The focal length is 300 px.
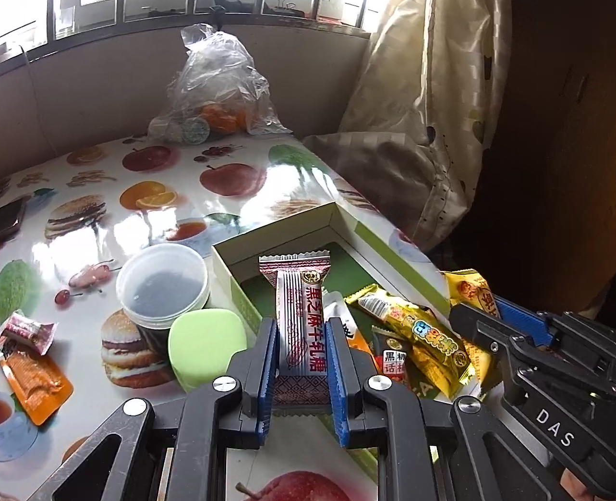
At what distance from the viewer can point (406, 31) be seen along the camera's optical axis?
1.788 ft

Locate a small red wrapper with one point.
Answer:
[27, 331]

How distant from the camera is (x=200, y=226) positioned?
31.3 cm

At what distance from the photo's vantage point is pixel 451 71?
19.93 inches

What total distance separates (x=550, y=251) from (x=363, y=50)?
2.485 ft

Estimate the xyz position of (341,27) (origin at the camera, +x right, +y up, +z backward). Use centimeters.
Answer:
(8.5, 53.6, -56.1)

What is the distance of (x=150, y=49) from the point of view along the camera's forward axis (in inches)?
15.56

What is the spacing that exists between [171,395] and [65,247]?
0.721 ft

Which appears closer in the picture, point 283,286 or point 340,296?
point 283,286

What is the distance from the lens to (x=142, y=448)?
5.0 cm

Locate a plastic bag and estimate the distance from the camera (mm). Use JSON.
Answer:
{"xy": [216, 93], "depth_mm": 400}

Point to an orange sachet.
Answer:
(36,374)

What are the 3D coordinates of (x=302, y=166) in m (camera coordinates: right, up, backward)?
(-0.008, 0.125, -0.432)

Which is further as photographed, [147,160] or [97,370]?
[147,160]

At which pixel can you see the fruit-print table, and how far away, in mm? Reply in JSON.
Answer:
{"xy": [75, 237], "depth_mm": 267}

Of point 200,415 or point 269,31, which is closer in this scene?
point 200,415

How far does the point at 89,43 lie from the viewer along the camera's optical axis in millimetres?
317

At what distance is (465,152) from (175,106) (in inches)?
23.40

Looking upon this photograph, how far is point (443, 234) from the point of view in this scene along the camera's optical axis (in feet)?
2.047

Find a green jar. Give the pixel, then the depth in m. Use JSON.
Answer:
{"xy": [207, 348], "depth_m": 0.156}

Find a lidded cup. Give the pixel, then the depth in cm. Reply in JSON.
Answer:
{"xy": [162, 287], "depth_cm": 18.3}

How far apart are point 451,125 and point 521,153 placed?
290 mm

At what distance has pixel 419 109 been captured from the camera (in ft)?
1.969
